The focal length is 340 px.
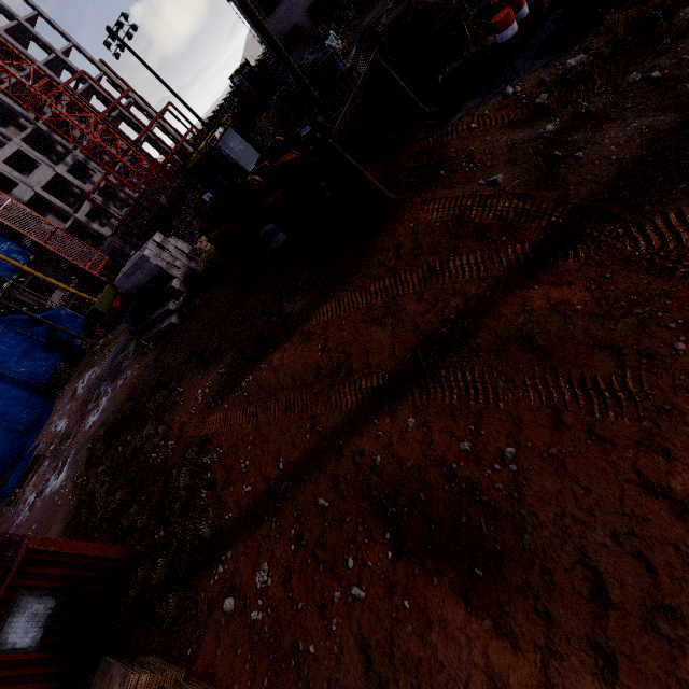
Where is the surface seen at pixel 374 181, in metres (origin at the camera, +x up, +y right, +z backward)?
(4.01, 0.73, -8.46)

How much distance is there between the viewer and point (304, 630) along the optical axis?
5.38 m

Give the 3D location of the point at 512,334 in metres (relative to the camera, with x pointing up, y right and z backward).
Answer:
(0.16, 2.71, -5.54)

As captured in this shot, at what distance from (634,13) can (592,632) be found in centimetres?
1119

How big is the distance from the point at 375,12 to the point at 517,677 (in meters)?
36.1

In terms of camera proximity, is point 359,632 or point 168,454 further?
point 168,454

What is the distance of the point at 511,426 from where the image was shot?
4891mm

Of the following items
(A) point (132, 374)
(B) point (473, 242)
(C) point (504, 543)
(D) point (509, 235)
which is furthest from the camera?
(A) point (132, 374)

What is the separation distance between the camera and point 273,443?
8.14 m

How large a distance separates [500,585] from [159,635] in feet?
23.7

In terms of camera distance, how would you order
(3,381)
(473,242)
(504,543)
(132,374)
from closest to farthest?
1. (504,543)
2. (473,242)
3. (132,374)
4. (3,381)

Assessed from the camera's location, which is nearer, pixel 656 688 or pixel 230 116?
pixel 656 688

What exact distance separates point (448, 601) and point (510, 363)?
11.1 ft

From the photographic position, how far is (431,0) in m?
9.73

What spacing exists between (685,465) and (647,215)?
368 cm

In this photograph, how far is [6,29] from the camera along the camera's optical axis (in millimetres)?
40812

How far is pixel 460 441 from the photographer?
17.1 feet

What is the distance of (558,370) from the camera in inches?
192

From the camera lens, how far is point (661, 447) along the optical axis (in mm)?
3785

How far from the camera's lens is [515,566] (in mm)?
4137

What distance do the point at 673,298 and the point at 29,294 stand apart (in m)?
51.9

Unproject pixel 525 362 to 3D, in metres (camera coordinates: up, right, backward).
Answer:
(-0.27, 2.75, -5.23)

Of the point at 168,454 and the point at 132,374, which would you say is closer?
the point at 168,454
